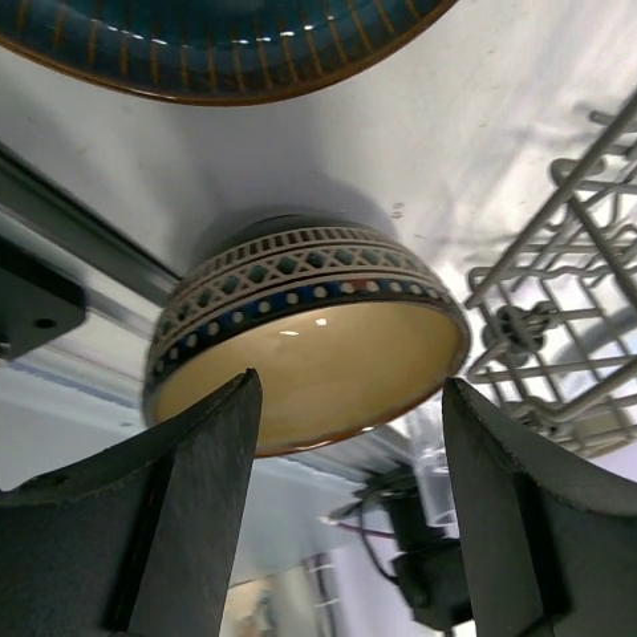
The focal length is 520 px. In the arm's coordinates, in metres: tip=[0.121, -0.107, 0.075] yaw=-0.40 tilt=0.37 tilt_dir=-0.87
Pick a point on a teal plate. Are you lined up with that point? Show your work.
Teal plate: pixel (191, 52)
Spot straight below the gripper: (290, 204)
Gap right in the picture ≈ -0.017 m
Gap up in the picture ≈ 0.066 m
Picture right, in the arm's axes = (cos(yaw), sin(yaw)) = (cos(-0.40), sin(-0.40)) = (0.921, -0.389)
Picture up, in the arm's axes = (-sin(yaw), cos(yaw)) = (0.389, 0.921)
Move = gap right × picture right + gap up × picture up = -0.017 × (0.921, -0.389) + 0.066 × (0.389, 0.921) = (0.010, 0.067) m
Goal = tip + move = (0.121, -0.107) + (0.010, 0.067) = (0.131, -0.040) m
Distance to move = √(0.010² + 0.067²) = 0.068 m
Lined up (within 0.02 m)? 0.068 ≥ 0.02, so no
